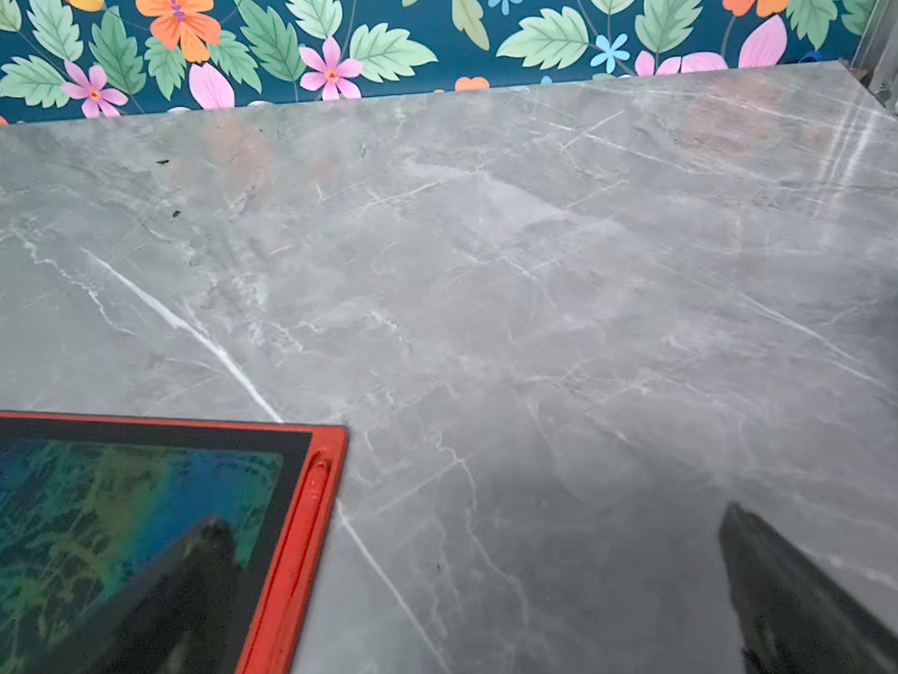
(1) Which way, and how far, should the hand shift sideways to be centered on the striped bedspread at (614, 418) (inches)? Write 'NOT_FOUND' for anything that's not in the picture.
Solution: NOT_FOUND
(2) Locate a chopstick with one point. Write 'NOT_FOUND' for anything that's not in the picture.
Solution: NOT_FOUND
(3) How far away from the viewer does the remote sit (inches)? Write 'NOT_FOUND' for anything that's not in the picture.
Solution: NOT_FOUND
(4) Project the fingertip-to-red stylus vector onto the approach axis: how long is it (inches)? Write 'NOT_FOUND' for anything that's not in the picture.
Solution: 3.1 in
